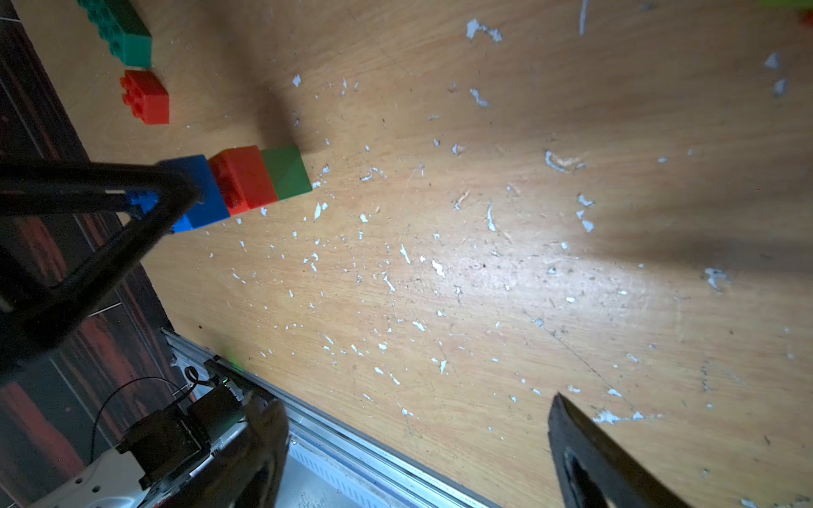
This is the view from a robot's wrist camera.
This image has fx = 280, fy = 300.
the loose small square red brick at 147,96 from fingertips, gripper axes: 24.3 centimeters to the left, then 9.1 centimeters up, then 22.5 centimeters forward
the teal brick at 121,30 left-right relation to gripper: left
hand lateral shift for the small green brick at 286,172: 8.7 centimeters to the left
